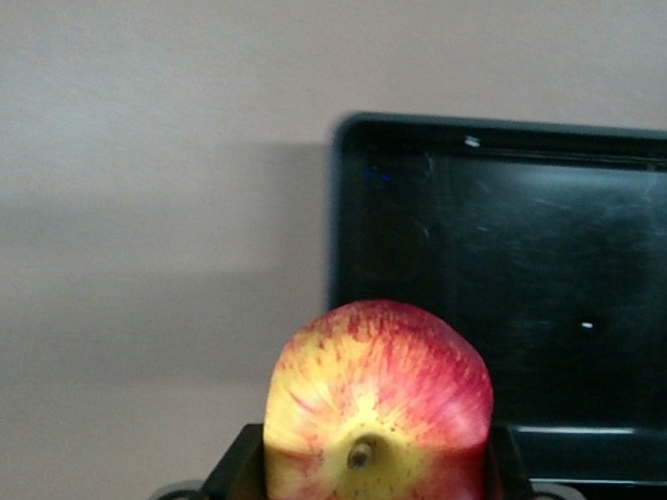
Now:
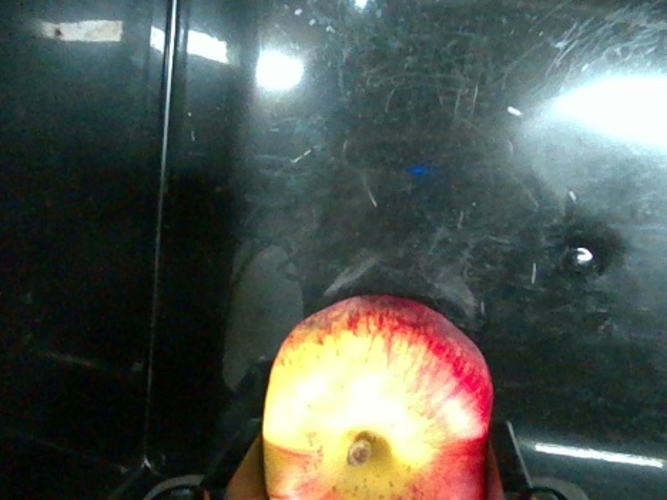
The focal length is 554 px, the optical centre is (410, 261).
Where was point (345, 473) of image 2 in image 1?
moved
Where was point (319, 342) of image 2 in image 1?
moved
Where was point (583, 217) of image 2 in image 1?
[590, 306]
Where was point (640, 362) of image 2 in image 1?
[626, 378]
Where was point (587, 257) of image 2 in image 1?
[594, 326]
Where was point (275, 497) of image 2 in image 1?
moved
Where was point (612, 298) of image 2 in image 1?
[608, 346]
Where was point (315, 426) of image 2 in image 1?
moved
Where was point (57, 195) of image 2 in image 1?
hidden
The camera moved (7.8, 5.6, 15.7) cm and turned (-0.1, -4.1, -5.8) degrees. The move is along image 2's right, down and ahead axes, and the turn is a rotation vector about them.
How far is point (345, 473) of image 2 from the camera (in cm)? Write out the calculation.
In image 1: it moved, so can't triangulate
Estimated depth ≈ 14.2 cm
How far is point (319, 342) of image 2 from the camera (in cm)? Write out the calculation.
In image 1: it moved, so can't triangulate
Estimated depth ≈ 14.5 cm
